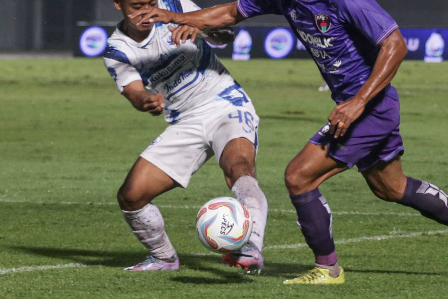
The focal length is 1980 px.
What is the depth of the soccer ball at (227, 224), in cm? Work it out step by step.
Edges: (223, 196), (223, 254)
True size: about 27.8 cm
Size in the image = 254 - 196 = 58 px
Distance = focal length * true size / size in the image = 1980 * 27.8 / 58 = 949.0 cm
